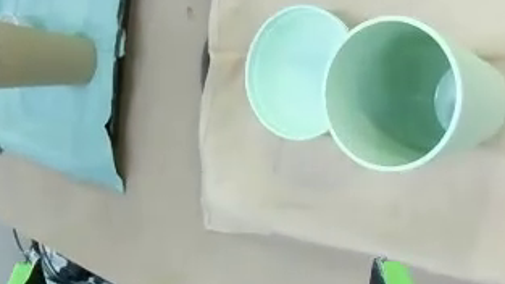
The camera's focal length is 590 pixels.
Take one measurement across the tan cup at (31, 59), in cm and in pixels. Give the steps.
Real span ≈ 7.0 cm
Endpoints: (31, 28), (31, 84)
Span in the image = 84 - 28 = 56 px
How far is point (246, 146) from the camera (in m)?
0.57
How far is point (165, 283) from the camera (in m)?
0.68
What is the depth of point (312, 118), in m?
0.48
